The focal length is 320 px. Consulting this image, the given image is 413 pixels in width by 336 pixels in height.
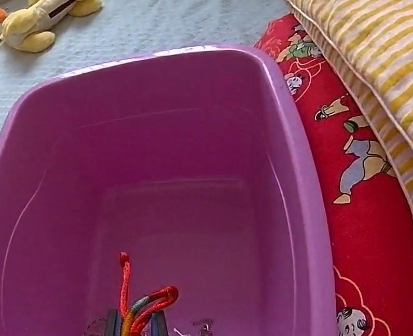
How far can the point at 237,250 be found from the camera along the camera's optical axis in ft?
1.188

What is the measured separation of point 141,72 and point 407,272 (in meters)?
0.258

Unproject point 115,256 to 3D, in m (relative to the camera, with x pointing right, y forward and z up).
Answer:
(-0.111, 0.370, -0.107)

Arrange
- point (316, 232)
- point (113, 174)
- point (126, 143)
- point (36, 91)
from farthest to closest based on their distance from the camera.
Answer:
1. point (113, 174)
2. point (126, 143)
3. point (36, 91)
4. point (316, 232)

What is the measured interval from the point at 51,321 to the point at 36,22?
657mm

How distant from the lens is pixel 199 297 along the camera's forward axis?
0.335 meters

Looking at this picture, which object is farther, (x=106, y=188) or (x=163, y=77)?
(x=106, y=188)

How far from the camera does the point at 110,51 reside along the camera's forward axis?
594mm

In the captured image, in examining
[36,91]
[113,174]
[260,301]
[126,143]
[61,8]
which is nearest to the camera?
[36,91]

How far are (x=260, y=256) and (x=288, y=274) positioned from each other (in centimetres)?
13.0

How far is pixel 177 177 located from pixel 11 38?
563mm

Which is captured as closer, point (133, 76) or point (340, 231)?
point (340, 231)

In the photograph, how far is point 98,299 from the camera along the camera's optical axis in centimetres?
33.9

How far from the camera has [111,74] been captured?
0.284m

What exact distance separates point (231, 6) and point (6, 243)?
0.645 metres

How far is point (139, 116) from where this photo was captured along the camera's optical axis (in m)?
0.326

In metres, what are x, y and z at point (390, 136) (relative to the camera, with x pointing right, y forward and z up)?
(0.104, 0.158, 0.024)

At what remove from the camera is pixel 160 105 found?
0.315 m

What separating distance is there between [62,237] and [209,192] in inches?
7.40

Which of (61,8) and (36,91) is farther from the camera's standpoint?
(61,8)

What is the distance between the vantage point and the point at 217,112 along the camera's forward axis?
321 mm

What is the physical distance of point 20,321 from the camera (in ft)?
0.728

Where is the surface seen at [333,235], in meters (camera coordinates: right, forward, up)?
(0.079, 0.182, -0.036)
